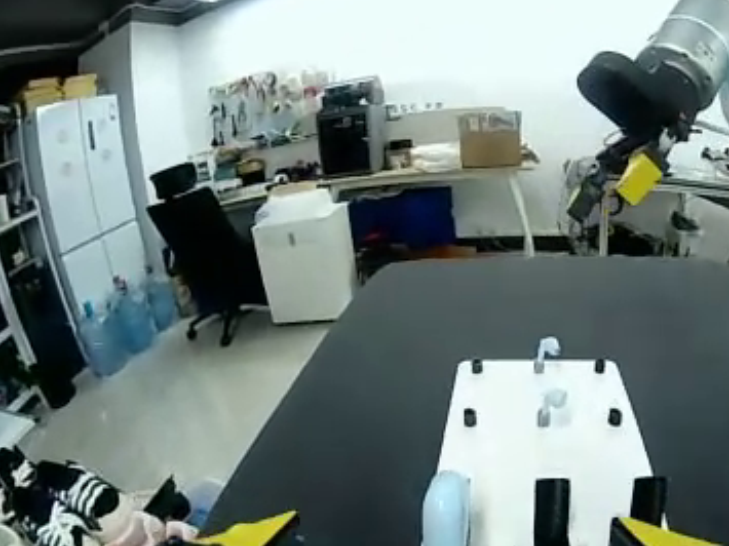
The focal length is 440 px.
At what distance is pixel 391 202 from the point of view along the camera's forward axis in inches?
114.04

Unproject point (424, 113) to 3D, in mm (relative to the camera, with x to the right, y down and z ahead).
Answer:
(372, -1154, 2957)

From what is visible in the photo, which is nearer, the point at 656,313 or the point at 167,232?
the point at 656,313

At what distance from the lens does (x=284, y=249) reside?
2.332 metres

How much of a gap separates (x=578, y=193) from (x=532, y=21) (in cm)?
288.0

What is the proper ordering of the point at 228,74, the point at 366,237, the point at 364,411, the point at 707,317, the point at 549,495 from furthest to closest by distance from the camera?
the point at 228,74, the point at 366,237, the point at 707,317, the point at 364,411, the point at 549,495

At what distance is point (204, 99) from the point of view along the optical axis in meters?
3.475

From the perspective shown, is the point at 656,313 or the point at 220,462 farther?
the point at 220,462

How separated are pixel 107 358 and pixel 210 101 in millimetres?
2245

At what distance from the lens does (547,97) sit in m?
2.648

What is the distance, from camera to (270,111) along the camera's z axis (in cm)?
332.1

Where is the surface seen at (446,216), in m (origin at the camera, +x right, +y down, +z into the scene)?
(0.556, -0.400, 2.974)

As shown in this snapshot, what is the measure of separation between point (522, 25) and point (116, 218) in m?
3.230

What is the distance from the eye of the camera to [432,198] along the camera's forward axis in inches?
113.68

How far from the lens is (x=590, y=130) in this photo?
2.602 meters

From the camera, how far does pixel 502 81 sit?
2.724 metres

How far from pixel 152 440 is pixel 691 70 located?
214.1 centimetres

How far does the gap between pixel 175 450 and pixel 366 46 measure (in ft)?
9.381

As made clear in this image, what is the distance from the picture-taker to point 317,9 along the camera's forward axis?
2.978 m

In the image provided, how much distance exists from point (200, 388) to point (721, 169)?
3.118 meters

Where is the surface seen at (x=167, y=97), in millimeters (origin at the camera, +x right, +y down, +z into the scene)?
(-1793, -1601, 3346)

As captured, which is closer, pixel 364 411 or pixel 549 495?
pixel 549 495

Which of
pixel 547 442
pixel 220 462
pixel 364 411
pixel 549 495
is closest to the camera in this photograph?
pixel 549 495
